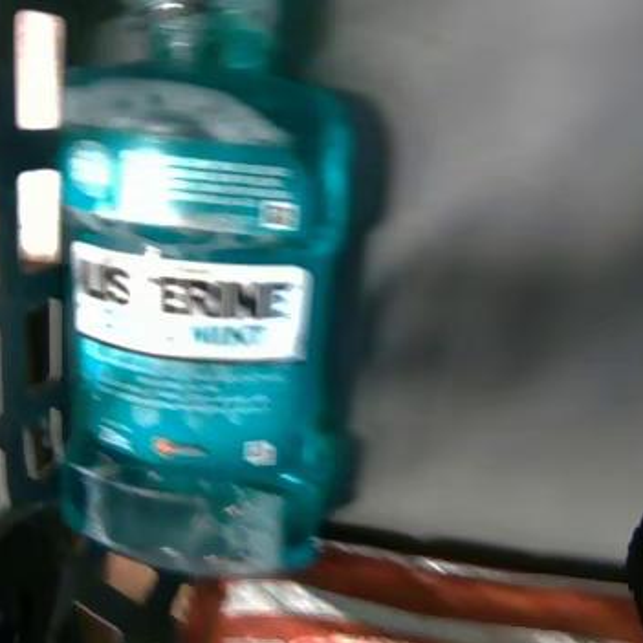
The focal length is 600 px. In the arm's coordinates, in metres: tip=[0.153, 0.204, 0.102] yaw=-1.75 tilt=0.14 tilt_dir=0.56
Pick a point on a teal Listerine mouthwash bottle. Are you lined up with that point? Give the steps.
Teal Listerine mouthwash bottle: pixel (207, 152)
Spot straight below the gripper: (363, 343)
Gap right in the picture ≈ -0.033 m
Gap up in the picture ≈ 0.056 m
Picture right, in the arm's axes = (cos(yaw), sin(yaw)) = (cos(-1.75), sin(-1.75)) = (-0.178, -0.984)
Picture up, in the arm's axes = (-sin(yaw), cos(yaw)) = (0.984, -0.178)
Move = gap right × picture right + gap up × picture up = -0.033 × (-0.178, -0.984) + 0.056 × (0.984, -0.178) = (0.061, 0.023) m
Target = tip + move = (0.153, 0.204) + (0.061, 0.023) = (0.214, 0.227) m
Distance to move = √(0.061² + 0.023²) = 0.065 m
Lined up (within 0.02 m)? 0.065 ≥ 0.02, so no
